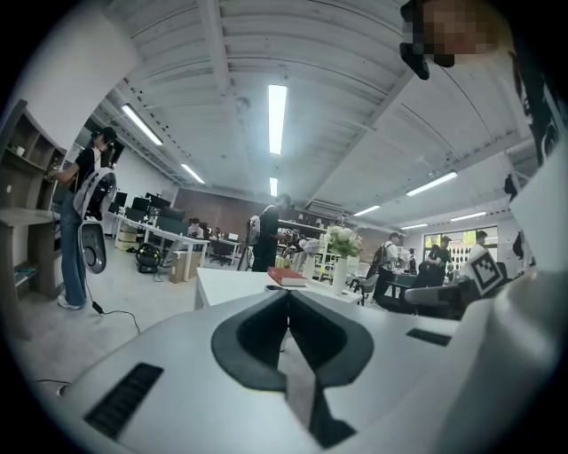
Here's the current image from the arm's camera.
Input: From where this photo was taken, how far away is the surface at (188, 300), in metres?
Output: about 1.46m
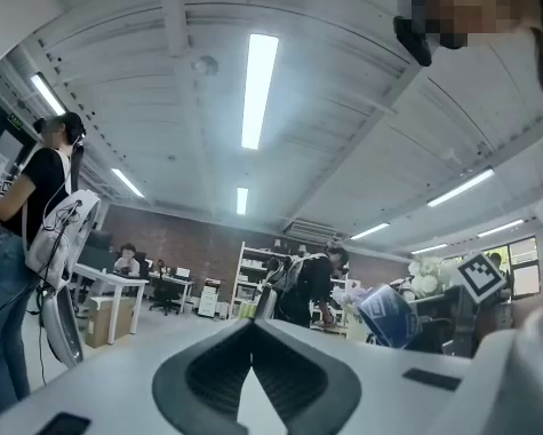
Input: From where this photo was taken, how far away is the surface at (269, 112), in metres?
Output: about 1.94m
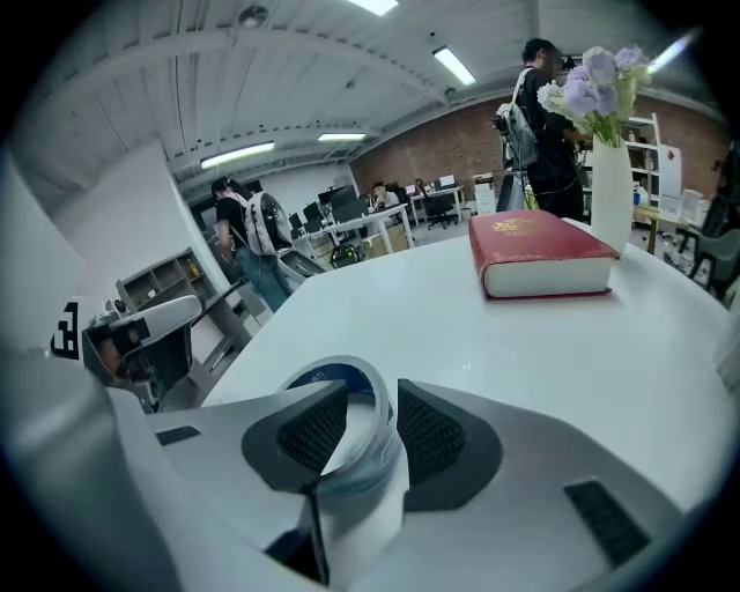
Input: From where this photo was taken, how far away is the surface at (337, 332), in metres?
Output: about 0.25m
